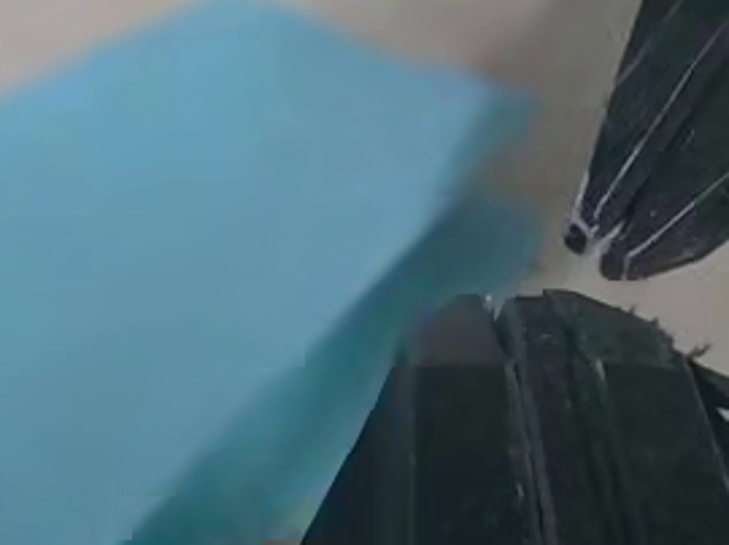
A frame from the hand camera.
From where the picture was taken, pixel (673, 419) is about 0.07 m away.
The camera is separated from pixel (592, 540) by 0.06 m.
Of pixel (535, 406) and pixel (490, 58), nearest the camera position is pixel (535, 406).
